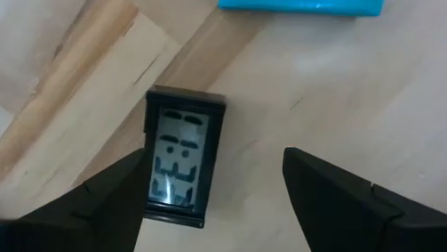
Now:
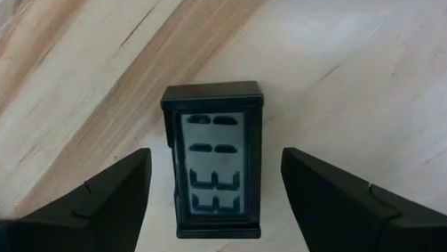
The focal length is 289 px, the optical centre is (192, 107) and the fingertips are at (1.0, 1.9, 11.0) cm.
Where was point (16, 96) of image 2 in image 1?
[47, 127]
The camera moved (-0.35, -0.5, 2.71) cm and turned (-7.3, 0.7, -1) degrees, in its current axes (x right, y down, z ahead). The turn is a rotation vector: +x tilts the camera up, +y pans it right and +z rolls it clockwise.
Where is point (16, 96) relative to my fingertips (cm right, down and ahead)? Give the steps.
In image 1: (47, 127)
Lens distortion: small
With the camera's turn undone = (47, 127) rotated by (7.3, -0.7, 1) degrees = (43, 88)
Shift in x = 43 - 16 = 27 px
Pixels from centre = 43 - 192 = -149 px
Depth = (focal length * move right - pixels from centre * move ahead) / shift = (289 * (-0.35) - (-149) * 2.71) / 27 = (-101.15 - (-403.79)) / 27 = 302.64 / 27 = 11.2 cm
Right of the camera = (x - centre x) * depth / focal length = (16 - 192) * 11.2 / 289 = -6.8 cm
Down from the camera = (y - centre y) * depth / focal length = (96 - 107) * 11.2 / 289 = -0.4 cm
Offset = (right, down, depth) - fingertips = (-6.8, -0.4, 11.2) - (1.0, 1.9, 11.0) = (-7.8, -2.3, 0.2) cm
Between the fingers? no
